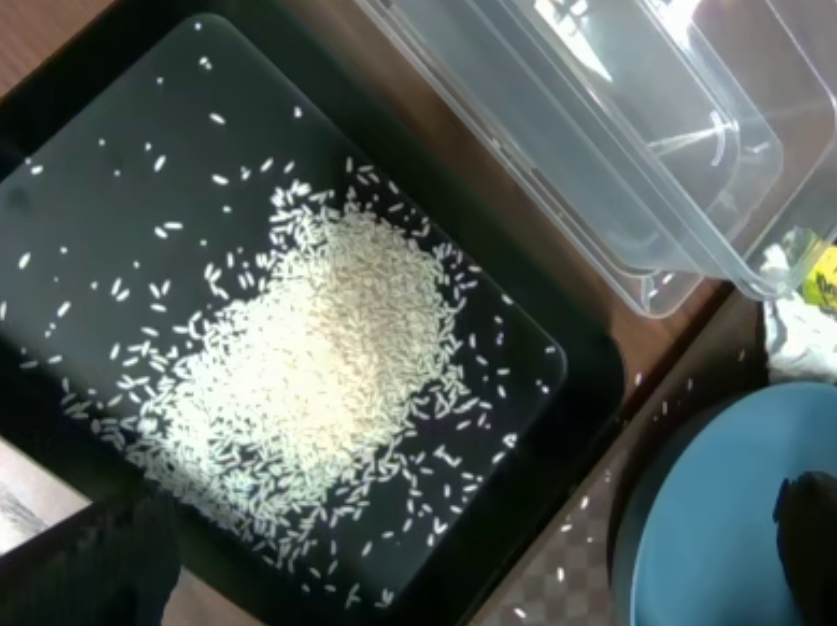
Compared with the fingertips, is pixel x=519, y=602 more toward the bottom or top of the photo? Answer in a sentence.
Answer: Pixel x=519, y=602 is nearer the bottom of the photo than the fingertips.
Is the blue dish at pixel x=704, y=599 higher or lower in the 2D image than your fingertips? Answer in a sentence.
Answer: The blue dish at pixel x=704, y=599 is lower in the 2D image.
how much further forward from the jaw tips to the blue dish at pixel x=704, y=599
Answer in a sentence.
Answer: Along where the gripper points, the separation between its tips and the blue dish at pixel x=704, y=599 is 0.199 m.
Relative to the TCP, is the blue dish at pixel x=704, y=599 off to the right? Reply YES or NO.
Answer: YES.
